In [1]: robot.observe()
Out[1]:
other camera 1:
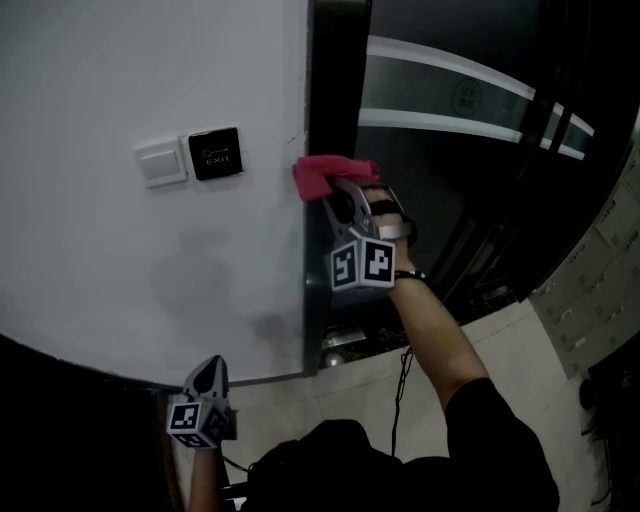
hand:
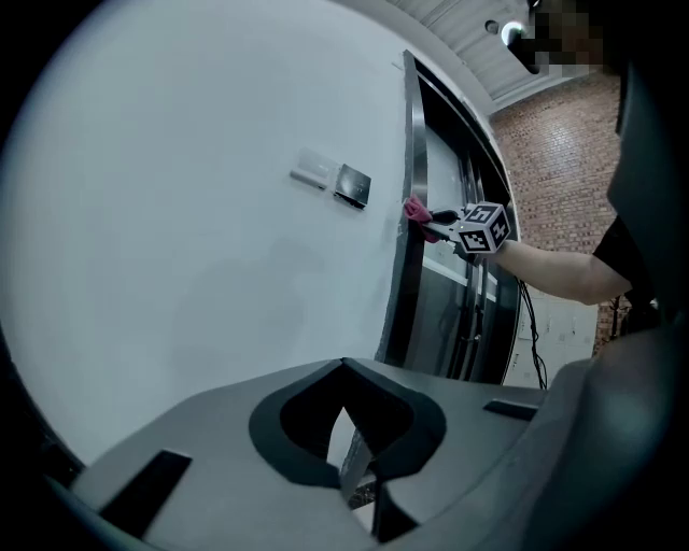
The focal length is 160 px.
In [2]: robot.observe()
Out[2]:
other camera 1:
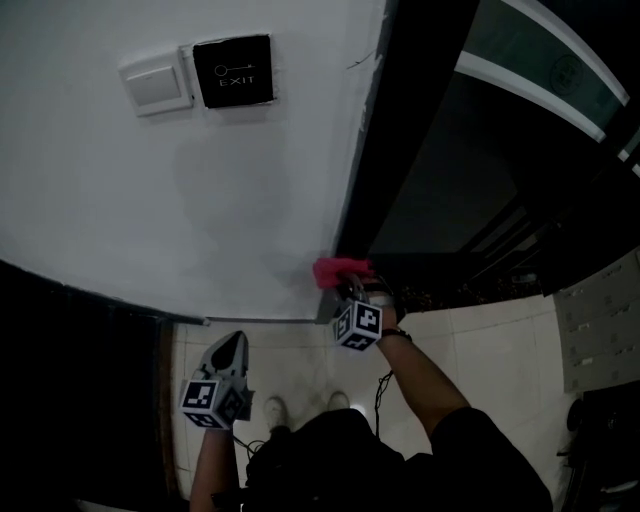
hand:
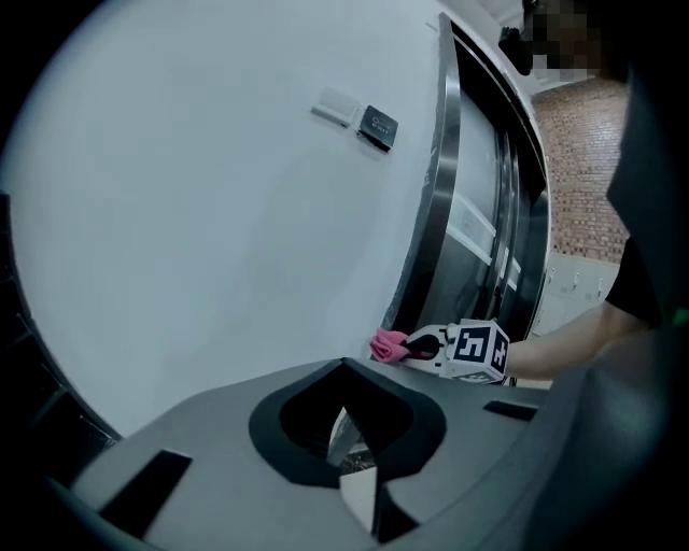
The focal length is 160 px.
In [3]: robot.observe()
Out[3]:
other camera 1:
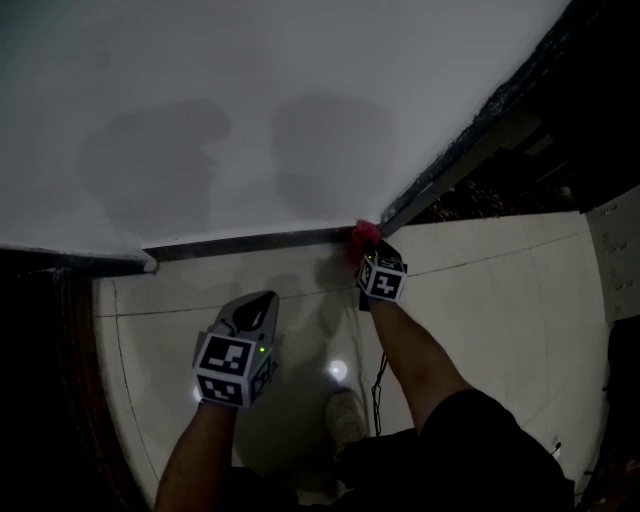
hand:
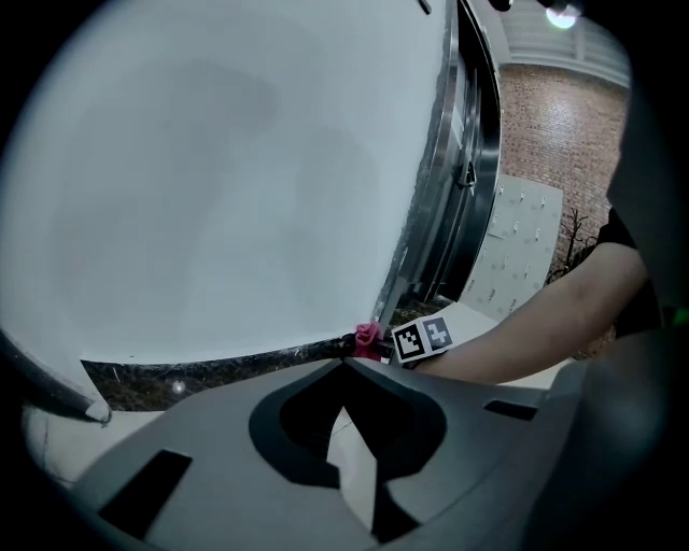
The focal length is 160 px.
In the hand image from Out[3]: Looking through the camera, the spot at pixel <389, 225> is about 350 millimeters away.
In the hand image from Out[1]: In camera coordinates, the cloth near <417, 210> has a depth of 359 millimeters.
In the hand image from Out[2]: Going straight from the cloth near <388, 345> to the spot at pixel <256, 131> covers 465 millimeters.
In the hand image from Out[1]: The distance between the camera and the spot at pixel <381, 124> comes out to 414 millimeters.
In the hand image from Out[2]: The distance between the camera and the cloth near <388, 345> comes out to 290 millimeters.
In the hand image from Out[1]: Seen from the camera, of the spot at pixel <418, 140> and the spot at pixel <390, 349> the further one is the spot at pixel <418, 140>.
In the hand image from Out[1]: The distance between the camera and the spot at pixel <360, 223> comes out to 365 millimeters.
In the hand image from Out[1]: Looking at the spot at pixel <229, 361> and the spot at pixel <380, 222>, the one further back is the spot at pixel <380, 222>.
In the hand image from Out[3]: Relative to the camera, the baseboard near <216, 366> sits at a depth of 186 millimeters.
